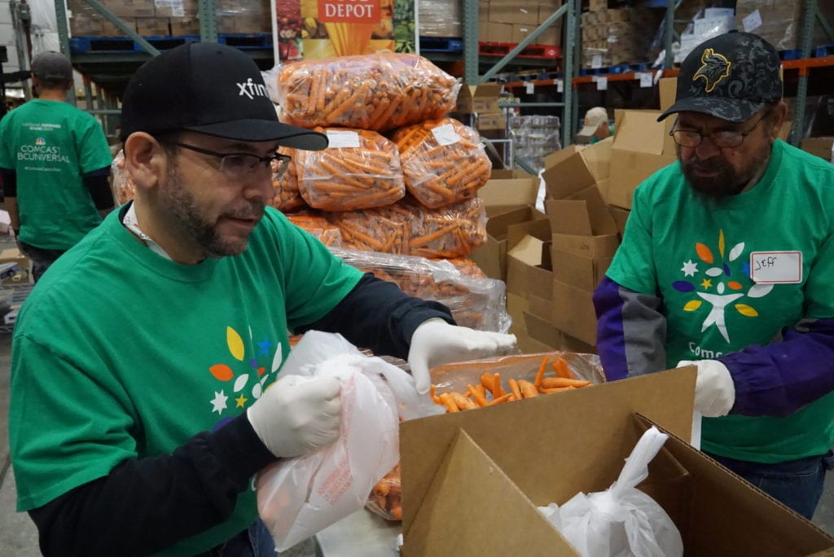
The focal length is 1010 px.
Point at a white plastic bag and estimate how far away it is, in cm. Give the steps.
Pixel: (354, 448)
Edges: (284, 550), (378, 357)
Size in pixels = sqrt((378 - 284)^2 + (550 - 357)^2) = 215 px
True size: about 28.4 cm
Depth = focal length * true size / size in pixels = 1010 * 28.4 / 215 = 133.4 cm
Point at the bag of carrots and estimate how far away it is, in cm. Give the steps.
Pixel: (365, 91)
Edges: (278, 93), (459, 88)
Size in pixels = sqrt((459 - 278)^2 + (93 - 88)^2) = 181 px
True size: about 47.3 cm
Depth = focal length * true size / size in pixels = 1010 * 47.3 / 181 = 263.9 cm
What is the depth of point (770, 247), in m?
1.714
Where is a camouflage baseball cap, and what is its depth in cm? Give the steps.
Pixel: (729, 77)
Edges: (659, 117), (779, 61)
Size in pixels = sqrt((779 - 659)^2 + (117 - 61)^2) = 132 px
True size: about 22.6 cm
Depth = focal length * true size / size in pixels = 1010 * 22.6 / 132 = 172.9 cm
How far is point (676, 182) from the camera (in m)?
1.841
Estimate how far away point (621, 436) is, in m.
1.415
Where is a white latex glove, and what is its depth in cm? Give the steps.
Pixel: (450, 348)
Edges: (409, 356), (514, 335)
Size in pixels = sqrt((514 - 409)^2 + (356 - 335)^2) = 107 px
True size: about 17.0 cm
Depth = focal length * true size / size in pixels = 1010 * 17.0 / 107 = 160.5 cm
